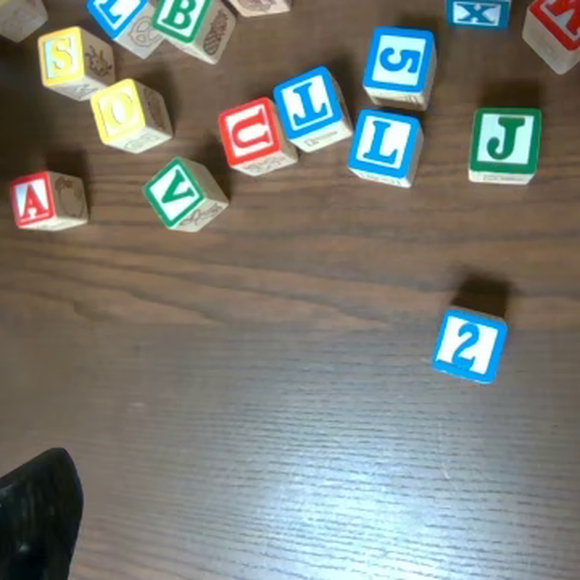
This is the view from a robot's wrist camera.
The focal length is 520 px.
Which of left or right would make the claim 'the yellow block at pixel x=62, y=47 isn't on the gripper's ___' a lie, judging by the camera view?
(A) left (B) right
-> A
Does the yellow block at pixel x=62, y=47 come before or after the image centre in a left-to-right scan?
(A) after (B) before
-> B
